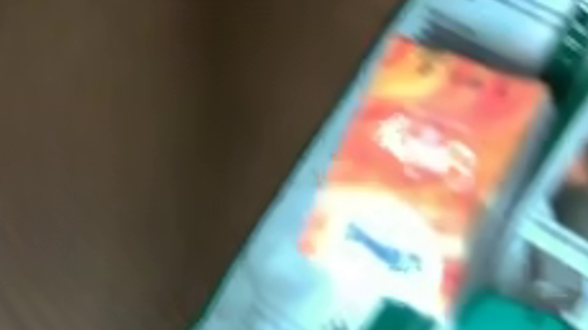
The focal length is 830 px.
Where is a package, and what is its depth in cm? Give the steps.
Pixel: (451, 116)
Edges: (369, 290), (475, 63)
Size in the image = √((475 − 369)² + (290 − 63)²) = 251 px
Physical size ≈ 7.2 cm
Distance from the camera = focal length × physical size / size in the image = 830 × 7.2 / 251 = 23.8 cm
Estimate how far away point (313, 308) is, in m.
0.270
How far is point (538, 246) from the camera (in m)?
0.250
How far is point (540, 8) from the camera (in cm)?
26.3
